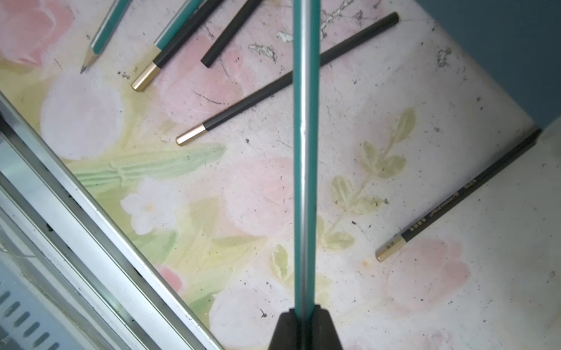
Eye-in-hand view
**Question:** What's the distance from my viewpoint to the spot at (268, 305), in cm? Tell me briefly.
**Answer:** Roughly 21.3 centimeters.

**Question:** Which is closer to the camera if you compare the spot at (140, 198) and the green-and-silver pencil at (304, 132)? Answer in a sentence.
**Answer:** The closer one is the green-and-silver pencil at (304, 132).

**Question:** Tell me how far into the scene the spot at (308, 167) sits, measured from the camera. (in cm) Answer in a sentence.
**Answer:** I'd say 7.6 centimeters.

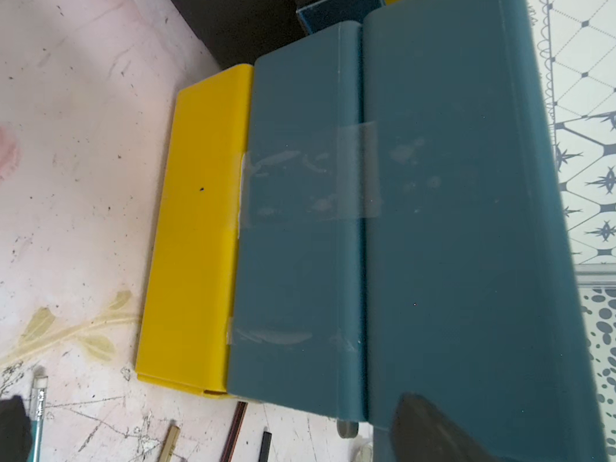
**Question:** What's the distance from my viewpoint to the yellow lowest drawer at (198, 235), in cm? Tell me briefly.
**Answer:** Roughly 24.7 centimeters.

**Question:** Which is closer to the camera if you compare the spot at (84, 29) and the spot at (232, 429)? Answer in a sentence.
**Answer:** The closer one is the spot at (84, 29).

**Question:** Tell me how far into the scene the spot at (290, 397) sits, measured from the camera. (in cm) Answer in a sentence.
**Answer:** I'd say 19.9 centimeters.

